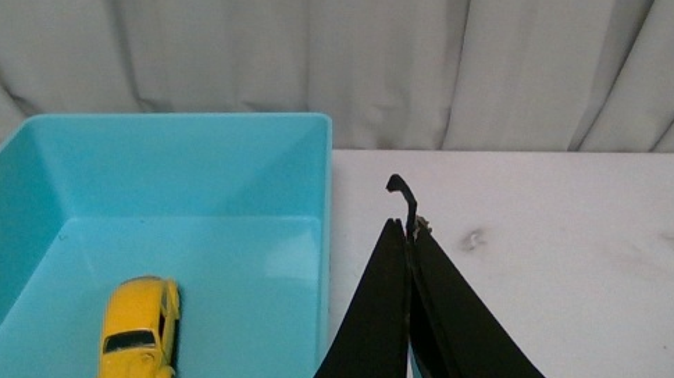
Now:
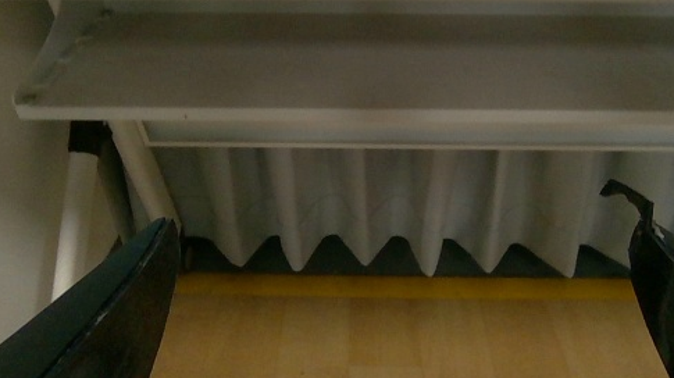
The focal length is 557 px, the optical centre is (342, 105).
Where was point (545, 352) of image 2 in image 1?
hidden
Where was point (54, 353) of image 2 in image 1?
on the gripper
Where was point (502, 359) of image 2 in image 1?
hidden
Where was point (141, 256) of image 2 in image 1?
on the gripper
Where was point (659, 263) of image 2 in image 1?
on the gripper
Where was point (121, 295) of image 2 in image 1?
on the gripper
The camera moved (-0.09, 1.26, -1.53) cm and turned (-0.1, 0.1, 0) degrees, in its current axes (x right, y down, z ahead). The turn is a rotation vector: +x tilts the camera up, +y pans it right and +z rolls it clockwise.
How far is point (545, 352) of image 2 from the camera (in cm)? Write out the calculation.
In image 1: hidden, so can't triangulate
Estimated depth ≈ 82.4 cm
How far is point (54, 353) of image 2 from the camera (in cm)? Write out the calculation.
In image 1: it moves with the camera, so can't triangulate
Estimated depth ≈ 6.6 cm
